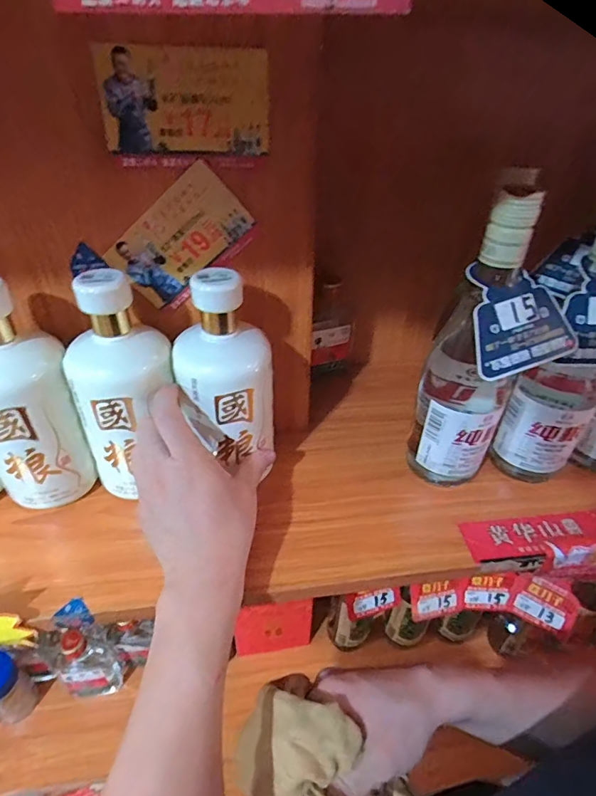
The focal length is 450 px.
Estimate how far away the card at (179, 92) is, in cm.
30.4
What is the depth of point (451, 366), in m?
0.342
